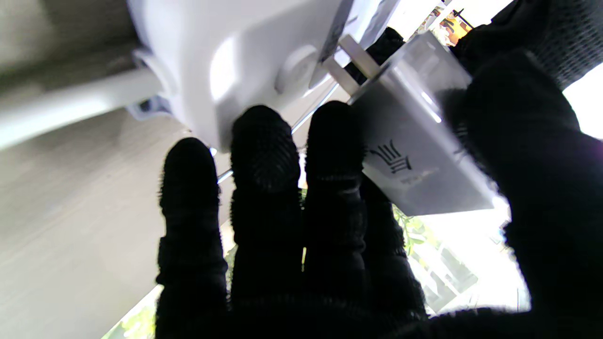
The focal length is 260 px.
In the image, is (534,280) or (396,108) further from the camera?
(396,108)

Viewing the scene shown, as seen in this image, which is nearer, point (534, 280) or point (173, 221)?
point (534, 280)

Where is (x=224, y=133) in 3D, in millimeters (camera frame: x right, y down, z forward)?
(-27, -11, 83)

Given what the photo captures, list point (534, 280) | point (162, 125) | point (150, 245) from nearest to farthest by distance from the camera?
point (534, 280) → point (162, 125) → point (150, 245)

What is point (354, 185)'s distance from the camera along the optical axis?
0.080 meters

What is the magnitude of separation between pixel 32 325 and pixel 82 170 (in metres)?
0.136

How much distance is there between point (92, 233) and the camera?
12.3cm

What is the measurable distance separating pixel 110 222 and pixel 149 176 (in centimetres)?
3.2

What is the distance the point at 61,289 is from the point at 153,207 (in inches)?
2.42

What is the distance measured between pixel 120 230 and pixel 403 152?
0.515 feet

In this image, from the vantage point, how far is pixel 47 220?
8.9 centimetres

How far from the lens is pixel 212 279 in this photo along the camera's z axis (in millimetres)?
90

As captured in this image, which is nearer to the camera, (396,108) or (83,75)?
(83,75)

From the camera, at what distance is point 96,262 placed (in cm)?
15.1

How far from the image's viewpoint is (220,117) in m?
0.075

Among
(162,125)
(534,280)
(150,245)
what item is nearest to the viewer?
(534,280)

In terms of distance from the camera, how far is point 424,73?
0.266 feet

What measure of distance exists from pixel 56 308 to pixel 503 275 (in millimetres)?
988

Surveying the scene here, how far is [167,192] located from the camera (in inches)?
3.42

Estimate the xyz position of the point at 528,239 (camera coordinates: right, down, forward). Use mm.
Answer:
(47, 16, 55)

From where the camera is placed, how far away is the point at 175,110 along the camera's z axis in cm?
7.6

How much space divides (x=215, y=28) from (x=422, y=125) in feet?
0.212

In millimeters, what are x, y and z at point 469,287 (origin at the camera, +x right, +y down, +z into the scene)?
(452, 338, 717)
